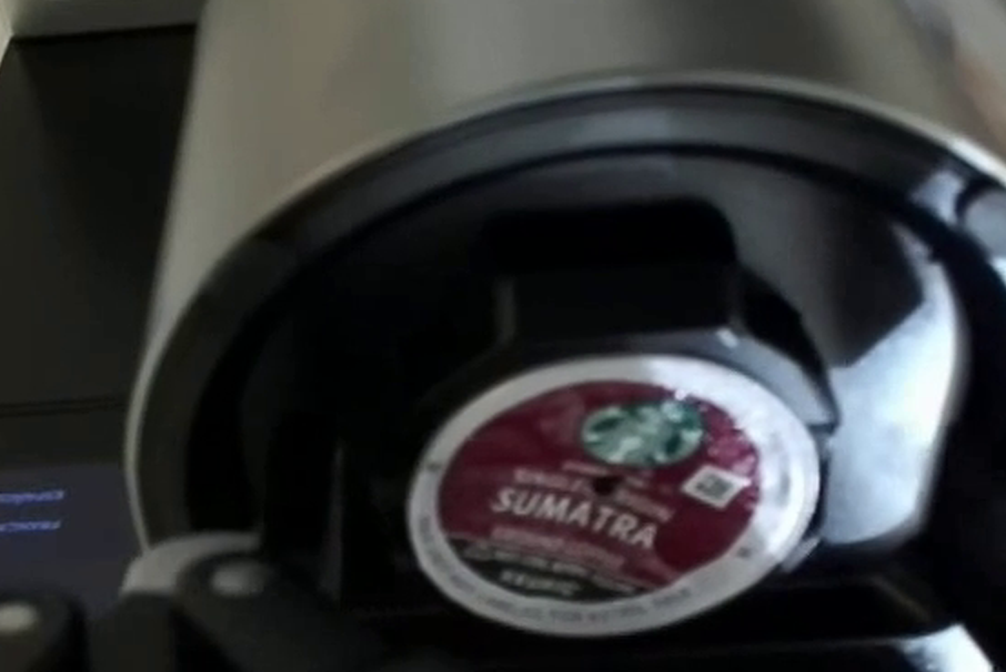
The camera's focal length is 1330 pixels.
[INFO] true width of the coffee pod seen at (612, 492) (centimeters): 5
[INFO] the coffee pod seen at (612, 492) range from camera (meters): 0.17
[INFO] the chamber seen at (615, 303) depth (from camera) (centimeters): 15
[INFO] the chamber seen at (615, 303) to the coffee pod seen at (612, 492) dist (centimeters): 3
